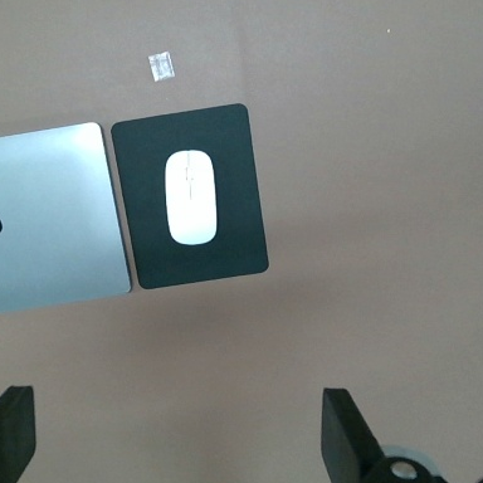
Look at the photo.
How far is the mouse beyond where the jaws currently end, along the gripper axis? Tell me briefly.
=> Looking down the gripper's axis, the fingertips are behind the mouse by 41.7 cm.
